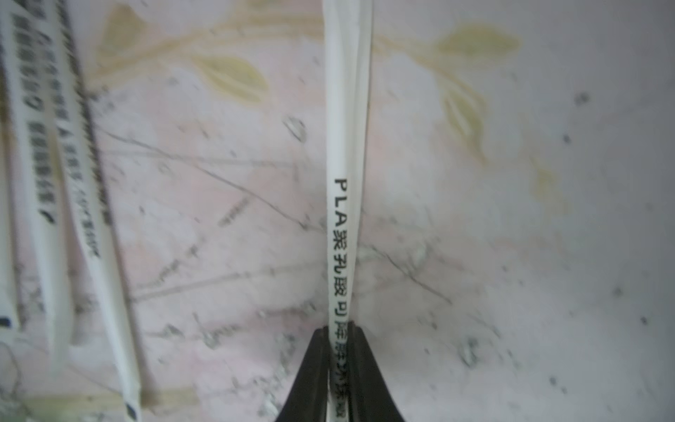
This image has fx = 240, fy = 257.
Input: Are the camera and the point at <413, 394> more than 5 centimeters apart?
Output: Yes
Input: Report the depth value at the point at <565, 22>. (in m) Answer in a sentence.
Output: The distance between the lens and the point at <565, 22> is 0.084 meters.
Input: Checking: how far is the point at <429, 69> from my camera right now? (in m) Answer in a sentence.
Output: In this image, the depth of the point at <429, 69> is roughly 0.086 meters.
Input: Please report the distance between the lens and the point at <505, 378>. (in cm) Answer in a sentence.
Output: In camera coordinates, the point at <505, 378> has a depth of 10.1 centimeters.
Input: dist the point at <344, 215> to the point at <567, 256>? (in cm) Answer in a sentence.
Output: The estimated distance from the point at <567, 256> to the point at <344, 215> is 9.1 centimeters.
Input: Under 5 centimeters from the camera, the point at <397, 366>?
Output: No
